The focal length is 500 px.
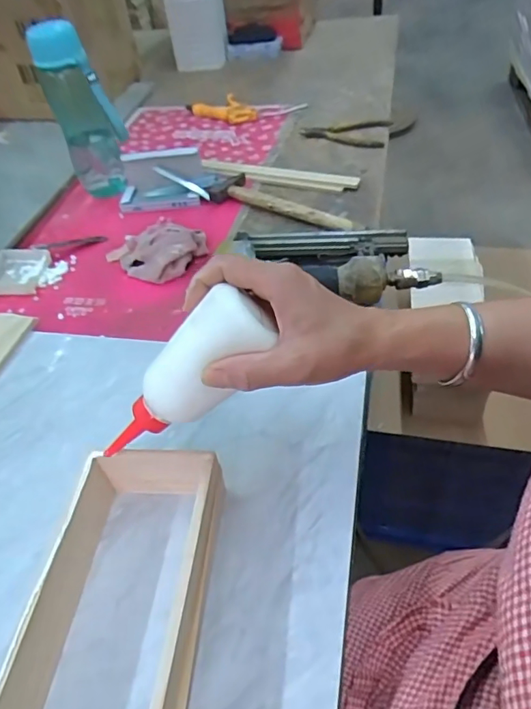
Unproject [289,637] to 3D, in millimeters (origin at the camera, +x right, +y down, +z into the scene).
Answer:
(16, 189, 337)

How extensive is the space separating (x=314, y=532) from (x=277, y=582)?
0.047m

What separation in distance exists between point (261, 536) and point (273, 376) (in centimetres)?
14.2

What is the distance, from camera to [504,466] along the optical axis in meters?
0.790

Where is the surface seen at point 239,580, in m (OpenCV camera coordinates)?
(-0.019, 0.165, 0.369)

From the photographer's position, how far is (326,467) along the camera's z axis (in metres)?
0.423

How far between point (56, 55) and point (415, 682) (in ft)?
2.603

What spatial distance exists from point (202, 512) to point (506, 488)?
0.675m

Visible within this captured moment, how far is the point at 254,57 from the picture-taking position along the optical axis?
119.7 centimetres

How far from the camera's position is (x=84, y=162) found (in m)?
0.801

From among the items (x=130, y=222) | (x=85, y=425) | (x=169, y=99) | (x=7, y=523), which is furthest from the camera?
(x=169, y=99)

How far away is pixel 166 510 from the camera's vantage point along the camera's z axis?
411 millimetres

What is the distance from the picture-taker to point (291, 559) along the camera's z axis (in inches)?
14.72

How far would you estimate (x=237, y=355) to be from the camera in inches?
12.74

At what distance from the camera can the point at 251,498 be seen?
1.338ft

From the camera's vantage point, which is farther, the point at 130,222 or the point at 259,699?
the point at 130,222

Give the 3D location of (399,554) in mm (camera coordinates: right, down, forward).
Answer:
(284, 423, 1069)

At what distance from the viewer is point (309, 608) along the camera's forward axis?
0.350m

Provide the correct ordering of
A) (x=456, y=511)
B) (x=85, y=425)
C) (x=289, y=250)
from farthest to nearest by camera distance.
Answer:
(x=456, y=511) > (x=289, y=250) > (x=85, y=425)

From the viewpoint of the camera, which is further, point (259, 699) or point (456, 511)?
point (456, 511)

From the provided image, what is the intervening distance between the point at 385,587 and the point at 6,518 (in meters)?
0.324

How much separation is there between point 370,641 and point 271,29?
4.243ft

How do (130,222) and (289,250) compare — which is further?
(130,222)
